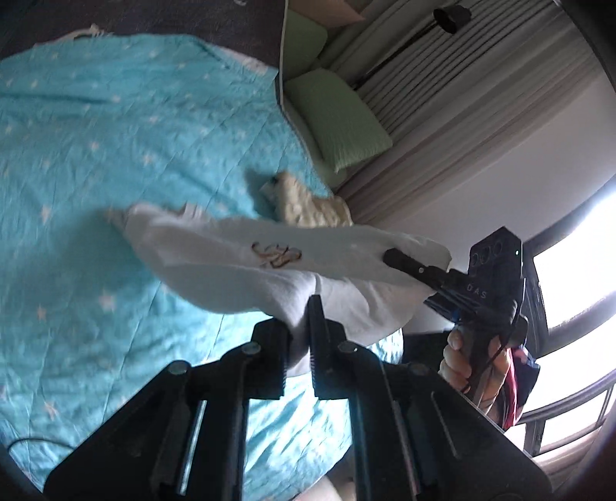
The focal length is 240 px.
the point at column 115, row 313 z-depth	190mm
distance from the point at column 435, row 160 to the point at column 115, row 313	1147mm
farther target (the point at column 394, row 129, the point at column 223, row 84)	the point at column 394, row 129
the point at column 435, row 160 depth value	882mm
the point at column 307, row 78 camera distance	944mm
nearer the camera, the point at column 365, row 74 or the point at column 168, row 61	the point at column 168, row 61
